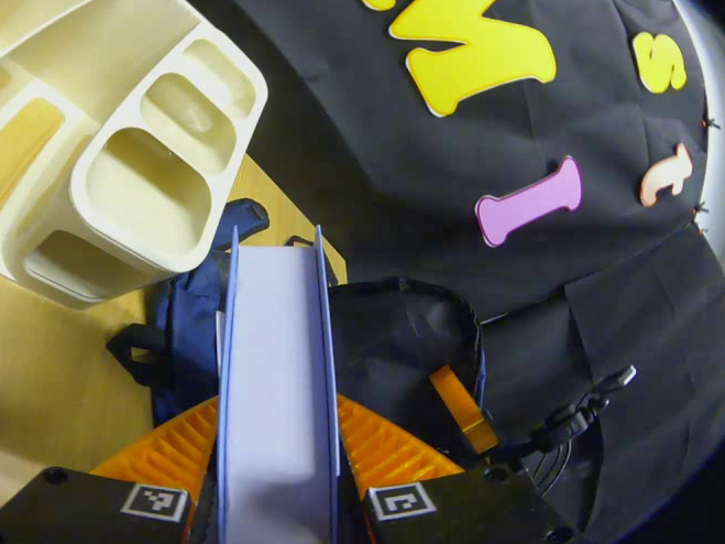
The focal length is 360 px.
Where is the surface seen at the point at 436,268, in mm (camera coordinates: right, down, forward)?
(184, -9, 851)

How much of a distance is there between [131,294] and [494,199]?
678mm

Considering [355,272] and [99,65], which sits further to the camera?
[355,272]

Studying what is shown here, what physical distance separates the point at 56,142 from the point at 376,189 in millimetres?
545

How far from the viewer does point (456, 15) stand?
375 millimetres

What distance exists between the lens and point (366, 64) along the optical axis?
1.422ft

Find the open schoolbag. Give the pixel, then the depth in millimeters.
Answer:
(399, 349), 322 millimeters

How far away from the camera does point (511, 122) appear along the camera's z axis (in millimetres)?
557

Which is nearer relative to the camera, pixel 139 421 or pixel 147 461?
pixel 147 461

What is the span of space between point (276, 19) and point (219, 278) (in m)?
0.40

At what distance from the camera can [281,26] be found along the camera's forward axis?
353mm

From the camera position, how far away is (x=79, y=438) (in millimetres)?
182

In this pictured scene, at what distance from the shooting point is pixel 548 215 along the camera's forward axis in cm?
73.3

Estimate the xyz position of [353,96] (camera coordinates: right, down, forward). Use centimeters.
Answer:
(0.0, -30.6, 47.8)

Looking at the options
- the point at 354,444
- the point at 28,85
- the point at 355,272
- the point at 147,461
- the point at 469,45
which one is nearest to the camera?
the point at 147,461

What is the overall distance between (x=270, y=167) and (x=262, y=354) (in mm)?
534

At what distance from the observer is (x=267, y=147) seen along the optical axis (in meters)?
0.53

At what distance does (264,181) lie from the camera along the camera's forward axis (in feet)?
1.93
